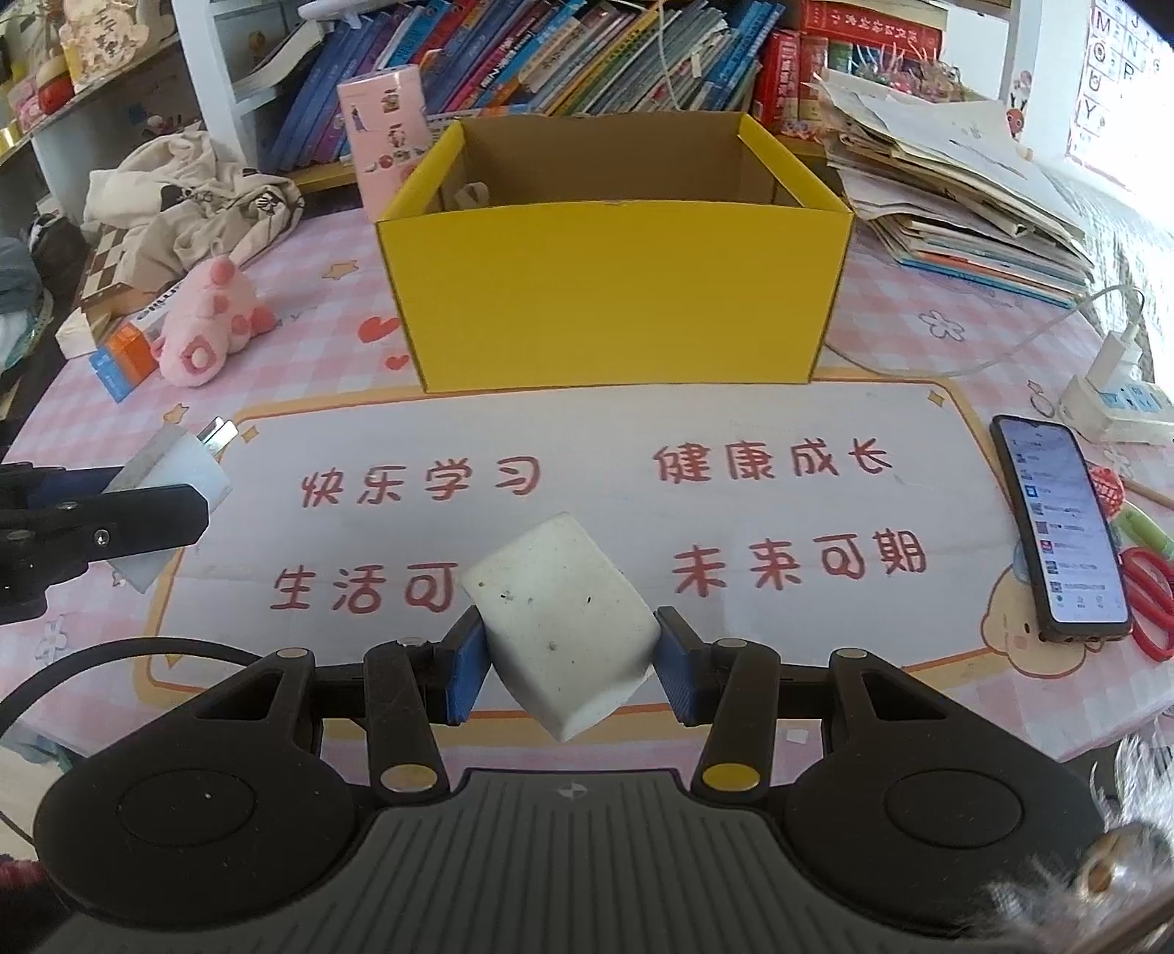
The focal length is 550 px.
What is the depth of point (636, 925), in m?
0.036
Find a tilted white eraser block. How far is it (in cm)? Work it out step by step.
Pixel: (562, 624)
Edges: (502, 547), (621, 705)
Apparent size = sqrt((621 - 502)^2 + (705 - 547)^2) = 198 px
Actual size: about 5.1 cm
Depth = focal length * actual size / apparent size = 550 * 5.1 / 198 = 14.2 cm
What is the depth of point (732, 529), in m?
0.257
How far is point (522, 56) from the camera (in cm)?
47.6
